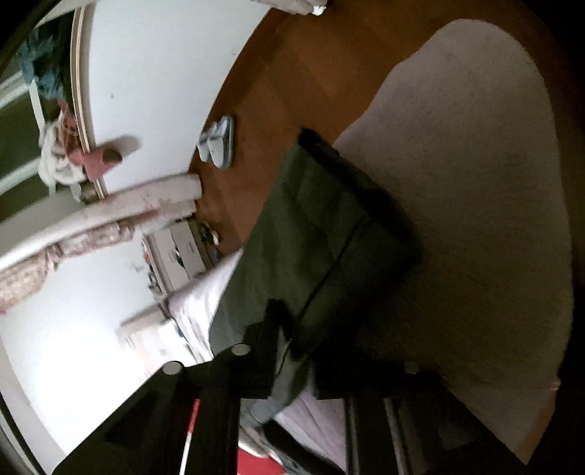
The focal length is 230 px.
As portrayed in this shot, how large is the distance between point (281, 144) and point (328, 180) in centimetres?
65.1

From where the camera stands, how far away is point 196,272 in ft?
4.522

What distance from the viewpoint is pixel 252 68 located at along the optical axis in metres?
0.633

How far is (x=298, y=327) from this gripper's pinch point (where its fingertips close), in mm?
38

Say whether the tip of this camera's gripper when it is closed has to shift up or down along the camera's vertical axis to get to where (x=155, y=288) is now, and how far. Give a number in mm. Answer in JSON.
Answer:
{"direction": "down", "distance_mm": 235}

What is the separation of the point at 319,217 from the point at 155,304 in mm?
1714

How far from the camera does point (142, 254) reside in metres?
1.439

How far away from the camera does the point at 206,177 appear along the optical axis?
3.811 feet

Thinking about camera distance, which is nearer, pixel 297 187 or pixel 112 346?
pixel 297 187

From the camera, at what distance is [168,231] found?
1.357m

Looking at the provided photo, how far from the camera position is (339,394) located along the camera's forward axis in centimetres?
6.0

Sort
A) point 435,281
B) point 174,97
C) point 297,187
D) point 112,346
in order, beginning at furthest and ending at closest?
point 112,346
point 174,97
point 297,187
point 435,281

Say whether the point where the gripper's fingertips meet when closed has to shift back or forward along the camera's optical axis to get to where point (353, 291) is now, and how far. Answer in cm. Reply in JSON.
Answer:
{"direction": "back", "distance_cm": 5.3}

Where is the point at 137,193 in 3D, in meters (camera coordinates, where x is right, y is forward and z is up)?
(-0.818, 0.999, 0.304)

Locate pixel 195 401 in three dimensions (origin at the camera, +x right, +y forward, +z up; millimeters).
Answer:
(-32, 60, -53)

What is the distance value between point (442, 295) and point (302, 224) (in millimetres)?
64

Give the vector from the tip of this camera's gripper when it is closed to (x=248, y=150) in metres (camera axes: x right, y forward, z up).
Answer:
(-0.152, 0.664, 0.411)

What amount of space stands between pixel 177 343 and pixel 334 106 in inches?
53.65

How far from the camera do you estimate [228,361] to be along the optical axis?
0.070 meters

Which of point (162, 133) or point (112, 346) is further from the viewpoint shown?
point (112, 346)

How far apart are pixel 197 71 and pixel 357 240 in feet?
3.200

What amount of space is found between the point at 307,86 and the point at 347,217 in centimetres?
61.8

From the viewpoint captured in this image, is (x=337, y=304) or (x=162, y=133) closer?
(x=337, y=304)

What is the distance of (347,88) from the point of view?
1.397 feet

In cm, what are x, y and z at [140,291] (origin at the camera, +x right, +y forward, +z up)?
(-111.9, 142.2, -31.8)

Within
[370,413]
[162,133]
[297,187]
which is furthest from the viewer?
[162,133]

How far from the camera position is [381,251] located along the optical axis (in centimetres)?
6.9
